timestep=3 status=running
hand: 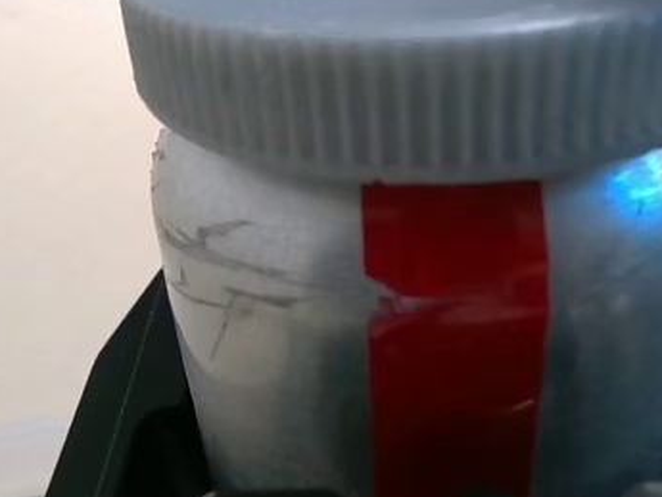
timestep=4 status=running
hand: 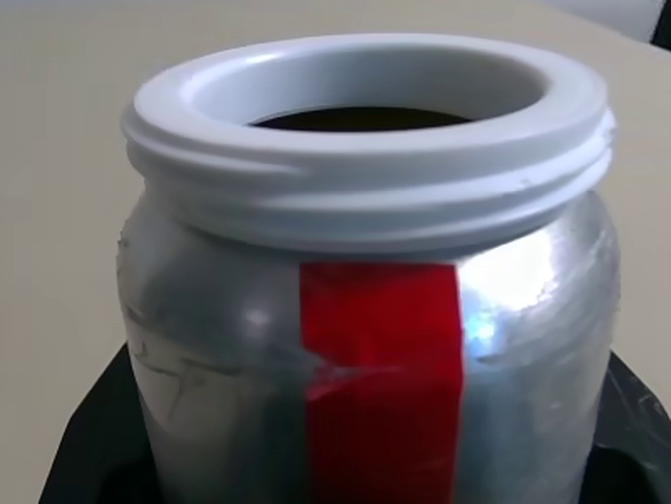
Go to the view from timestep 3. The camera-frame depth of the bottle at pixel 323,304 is 0.07 meters.
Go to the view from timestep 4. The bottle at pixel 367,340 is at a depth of 0.06 meters.
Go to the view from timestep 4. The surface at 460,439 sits 0.07 meters from the camera.
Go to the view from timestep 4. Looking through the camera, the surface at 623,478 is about 0.08 meters away.
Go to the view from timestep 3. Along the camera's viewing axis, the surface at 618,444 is 0.08 meters out.
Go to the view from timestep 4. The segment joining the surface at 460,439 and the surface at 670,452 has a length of 0.03 meters.
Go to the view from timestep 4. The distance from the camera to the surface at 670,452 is 0.08 meters.
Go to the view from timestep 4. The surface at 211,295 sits 0.07 meters from the camera.
